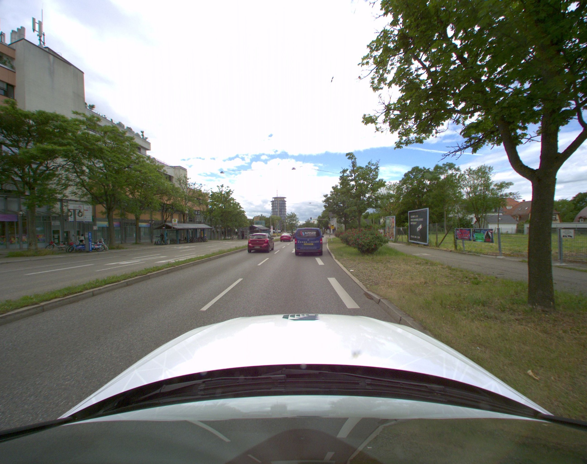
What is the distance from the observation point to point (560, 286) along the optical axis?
448 centimetres

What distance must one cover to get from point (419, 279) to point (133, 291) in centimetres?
776

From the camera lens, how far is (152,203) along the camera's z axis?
28377 mm

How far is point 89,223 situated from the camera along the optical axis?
31519mm

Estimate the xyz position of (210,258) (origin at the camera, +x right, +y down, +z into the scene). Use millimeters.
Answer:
(-4847, 1511, 12283)

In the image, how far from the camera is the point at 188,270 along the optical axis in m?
9.10

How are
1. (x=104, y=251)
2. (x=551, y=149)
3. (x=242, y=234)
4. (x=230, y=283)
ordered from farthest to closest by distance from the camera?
1. (x=242, y=234)
2. (x=104, y=251)
3. (x=230, y=283)
4. (x=551, y=149)

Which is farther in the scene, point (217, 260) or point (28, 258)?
point (28, 258)

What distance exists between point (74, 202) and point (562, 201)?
127 m

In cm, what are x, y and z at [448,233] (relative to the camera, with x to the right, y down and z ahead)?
(986, 19, 1440)

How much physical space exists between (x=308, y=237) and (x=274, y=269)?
5105mm

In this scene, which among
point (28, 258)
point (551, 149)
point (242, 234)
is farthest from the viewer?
point (242, 234)

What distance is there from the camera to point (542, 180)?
11.8ft

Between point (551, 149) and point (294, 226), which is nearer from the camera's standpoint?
point (551, 149)

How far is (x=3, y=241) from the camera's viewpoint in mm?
23442

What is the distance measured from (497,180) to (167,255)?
54.5 meters

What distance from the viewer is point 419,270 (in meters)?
6.94

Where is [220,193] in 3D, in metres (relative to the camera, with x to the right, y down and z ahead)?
(-19.50, -9.36, 55.61)

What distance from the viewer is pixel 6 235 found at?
2350 centimetres

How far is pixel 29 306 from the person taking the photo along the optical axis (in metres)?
4.19

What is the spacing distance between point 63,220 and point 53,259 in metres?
15.1

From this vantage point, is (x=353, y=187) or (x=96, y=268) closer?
(x=96, y=268)

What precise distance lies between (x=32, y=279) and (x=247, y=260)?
328 inches
